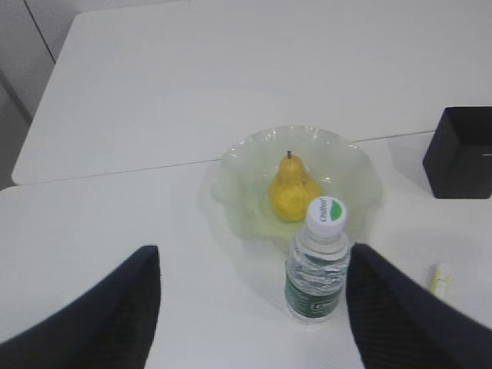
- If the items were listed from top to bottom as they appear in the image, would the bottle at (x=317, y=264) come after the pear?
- Yes.
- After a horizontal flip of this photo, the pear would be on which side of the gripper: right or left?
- Left.
